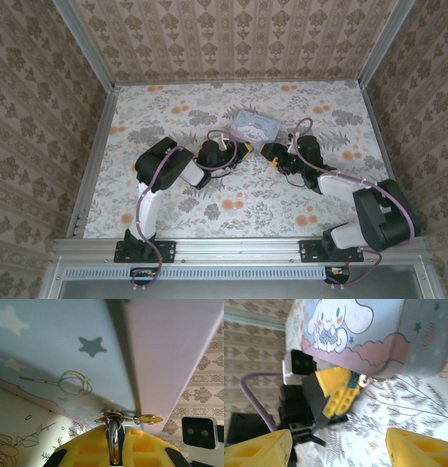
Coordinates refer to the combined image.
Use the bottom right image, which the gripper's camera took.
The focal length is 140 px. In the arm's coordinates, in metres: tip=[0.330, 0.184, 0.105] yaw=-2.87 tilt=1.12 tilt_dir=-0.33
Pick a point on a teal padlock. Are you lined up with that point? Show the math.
Teal padlock: at (354, 381)
Where the gripper would land if lowered straight down: (415, 420)
Error right in the picture ≈ -0.040 m
Error up in the picture ≈ 0.043 m
Picture right, in the arm's axes = (cos(yaw), sin(yaw)) = (cos(-2.87), sin(-2.87)) = (-0.963, -0.268)
Picture up, in the arm's axes = (-sin(yaw), cos(yaw)) = (0.268, -0.963)
Move = error right × picture right + error up × picture up = -0.040 × (-0.963, -0.268) + 0.043 × (0.268, -0.963) = (0.050, -0.031) m
New position = tip + move = (0.330, 0.184) + (0.050, -0.031) = (0.380, 0.153) m
Length of the move = √(0.050² + (-0.031)²) = 0.059 m
Lined up (within 0.02 m)? 0.059 ≥ 0.02, so no
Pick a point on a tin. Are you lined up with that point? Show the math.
Tin: at (363, 330)
Where the gripper would land if lowered straight down: (415, 420)
Error right in the picture ≈ 0.014 m, ignoring height (the point only appears left of the landing spot because of the viewpoint)
Error up in the picture ≈ 0.071 m
Picture right, in the arm's axes = (cos(yaw), sin(yaw)) = (cos(-2.87), sin(-2.87)) = (-0.963, -0.268)
Picture up, in the arm's axes = (-sin(yaw), cos(yaw)) = (0.268, -0.963)
Move = error right × picture right + error up × picture up = 0.014 × (-0.963, -0.268) + 0.071 × (0.268, -0.963) = (0.006, -0.072) m
New position = tip + move = (0.330, 0.184) + (0.006, -0.072) = (0.336, 0.112) m
Length of the move = √(0.006² + (-0.072)²) = 0.072 m
Lined up (within 0.02 m)? 0.072 ≥ 0.02, so no
